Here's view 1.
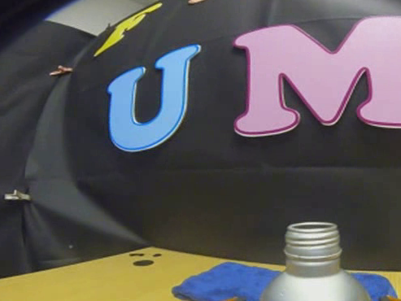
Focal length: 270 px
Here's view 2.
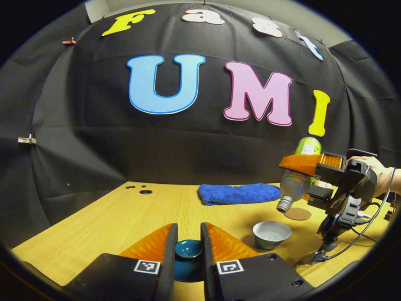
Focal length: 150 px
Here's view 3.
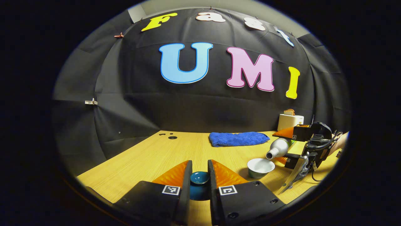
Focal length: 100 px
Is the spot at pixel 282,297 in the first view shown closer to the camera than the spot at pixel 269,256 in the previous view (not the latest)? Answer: Nope.
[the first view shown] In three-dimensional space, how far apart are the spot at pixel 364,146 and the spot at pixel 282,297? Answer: 0.332 m.
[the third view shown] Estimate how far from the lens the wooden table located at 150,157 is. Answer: 0.318 m.
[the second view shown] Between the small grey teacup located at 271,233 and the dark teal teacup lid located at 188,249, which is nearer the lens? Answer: The dark teal teacup lid.
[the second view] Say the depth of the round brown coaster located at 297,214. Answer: 0.354 m.
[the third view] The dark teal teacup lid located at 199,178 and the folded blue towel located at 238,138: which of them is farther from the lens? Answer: The folded blue towel.
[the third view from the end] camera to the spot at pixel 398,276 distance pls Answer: 0.294 m.
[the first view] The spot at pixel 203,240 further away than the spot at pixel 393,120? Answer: Yep.
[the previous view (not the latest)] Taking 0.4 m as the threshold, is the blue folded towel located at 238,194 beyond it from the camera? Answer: Yep.
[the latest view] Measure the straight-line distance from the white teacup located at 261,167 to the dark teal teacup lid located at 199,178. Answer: 0.222 m.
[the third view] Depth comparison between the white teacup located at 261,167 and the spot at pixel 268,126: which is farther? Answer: The spot at pixel 268,126.
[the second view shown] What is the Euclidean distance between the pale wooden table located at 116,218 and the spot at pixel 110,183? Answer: 0.378 m.
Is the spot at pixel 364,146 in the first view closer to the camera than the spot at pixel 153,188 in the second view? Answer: Yep.
